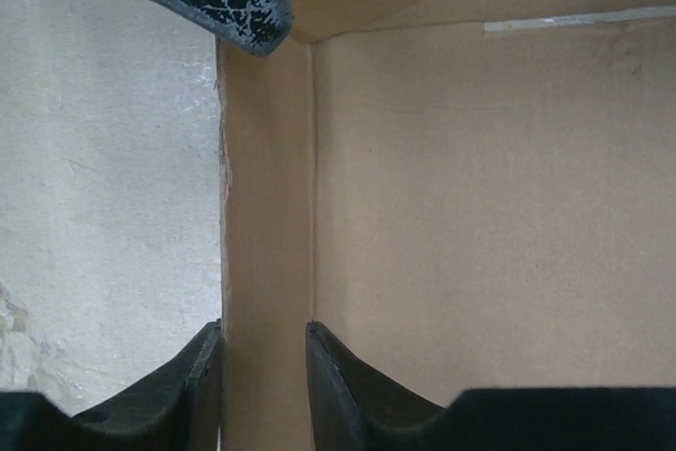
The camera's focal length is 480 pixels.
The sideways correction needed to align the end effector with the box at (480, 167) is three inches right.
